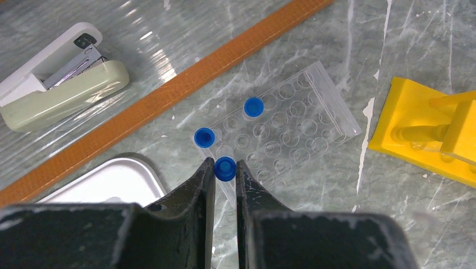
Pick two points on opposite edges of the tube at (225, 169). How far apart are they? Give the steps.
True size ~ 1.4 cm
Endpoints: (225, 156), (225, 181)
Apparent size = 181 - 156 = 25 px
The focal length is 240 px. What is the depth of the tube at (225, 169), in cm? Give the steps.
Depth = focal length * true size / apparent size = 240 * 1.4 / 25 = 13.4 cm
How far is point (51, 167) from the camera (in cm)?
21.7
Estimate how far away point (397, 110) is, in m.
0.234
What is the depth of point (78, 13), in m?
0.240
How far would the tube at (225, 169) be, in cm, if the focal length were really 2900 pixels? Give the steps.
Depth = focal length * true size / apparent size = 2900 * 1.4 / 25 = 162.4 cm
